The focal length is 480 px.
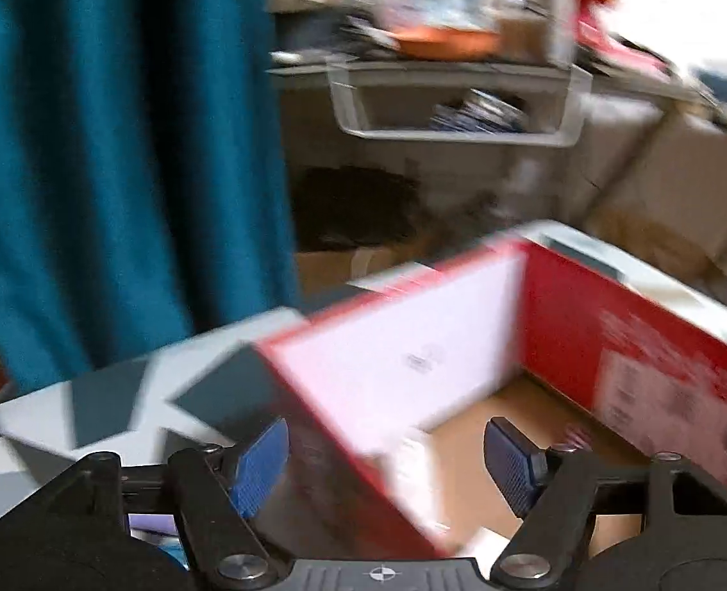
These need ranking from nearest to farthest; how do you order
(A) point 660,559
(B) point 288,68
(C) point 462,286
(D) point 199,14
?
(A) point 660,559 < (C) point 462,286 < (D) point 199,14 < (B) point 288,68

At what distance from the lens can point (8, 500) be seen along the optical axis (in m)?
0.289

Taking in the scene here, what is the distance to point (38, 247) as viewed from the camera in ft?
1.212

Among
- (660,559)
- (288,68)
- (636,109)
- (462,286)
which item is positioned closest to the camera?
(660,559)

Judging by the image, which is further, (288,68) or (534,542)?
(288,68)

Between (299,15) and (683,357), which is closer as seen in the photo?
(683,357)

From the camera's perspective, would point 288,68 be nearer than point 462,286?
No

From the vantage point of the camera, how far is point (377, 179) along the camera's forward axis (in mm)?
1058

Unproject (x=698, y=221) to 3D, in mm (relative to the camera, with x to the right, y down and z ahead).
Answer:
(1010, -235, 1184)

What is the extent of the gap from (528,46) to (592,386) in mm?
518

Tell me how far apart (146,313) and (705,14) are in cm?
140.4

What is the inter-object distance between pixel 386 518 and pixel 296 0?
67.2cm

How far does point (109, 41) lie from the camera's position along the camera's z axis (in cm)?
32.2

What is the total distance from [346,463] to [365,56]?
60.4 cm

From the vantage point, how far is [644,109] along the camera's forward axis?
1070mm

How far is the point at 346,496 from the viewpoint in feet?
0.695

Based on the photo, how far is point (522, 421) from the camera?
35.1cm

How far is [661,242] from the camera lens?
1061 millimetres

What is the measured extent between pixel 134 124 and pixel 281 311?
256 mm

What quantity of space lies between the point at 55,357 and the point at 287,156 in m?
0.888

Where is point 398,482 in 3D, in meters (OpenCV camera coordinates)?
(0.019, 0.107, 0.259)

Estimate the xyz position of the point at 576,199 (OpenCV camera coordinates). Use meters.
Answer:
(0.569, -0.263, 1.181)

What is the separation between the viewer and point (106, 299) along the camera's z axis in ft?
1.410
